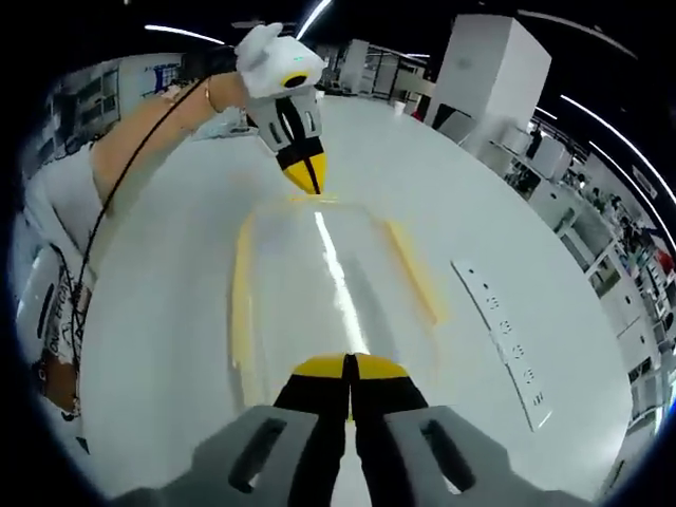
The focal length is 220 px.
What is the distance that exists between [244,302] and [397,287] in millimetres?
179

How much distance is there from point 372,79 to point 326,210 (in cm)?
653.8

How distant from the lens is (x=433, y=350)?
217 millimetres

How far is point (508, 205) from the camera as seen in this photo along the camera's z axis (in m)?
0.55

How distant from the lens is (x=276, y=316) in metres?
0.21

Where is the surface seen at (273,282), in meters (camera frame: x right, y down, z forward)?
(-0.086, 0.028, 0.241)

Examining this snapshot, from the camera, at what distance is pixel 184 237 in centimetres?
25.7

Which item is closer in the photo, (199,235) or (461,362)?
(461,362)

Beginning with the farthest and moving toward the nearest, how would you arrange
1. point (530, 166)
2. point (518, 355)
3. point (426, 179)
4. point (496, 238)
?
point (530, 166)
point (426, 179)
point (496, 238)
point (518, 355)

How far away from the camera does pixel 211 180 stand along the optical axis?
14.28 inches

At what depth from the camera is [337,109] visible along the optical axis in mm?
972

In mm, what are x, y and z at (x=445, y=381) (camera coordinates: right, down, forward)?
(101, 131, 193)

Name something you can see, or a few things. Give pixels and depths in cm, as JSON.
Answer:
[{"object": "power strip", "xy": [503, 337], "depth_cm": 23.7}, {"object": "box lid", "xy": [333, 280], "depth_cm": 25.8}]

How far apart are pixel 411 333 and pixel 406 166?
0.46 metres

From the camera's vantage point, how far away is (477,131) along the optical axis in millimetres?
2031

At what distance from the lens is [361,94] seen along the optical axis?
16.390ft

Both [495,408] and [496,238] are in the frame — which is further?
[496,238]

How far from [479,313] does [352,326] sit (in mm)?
177
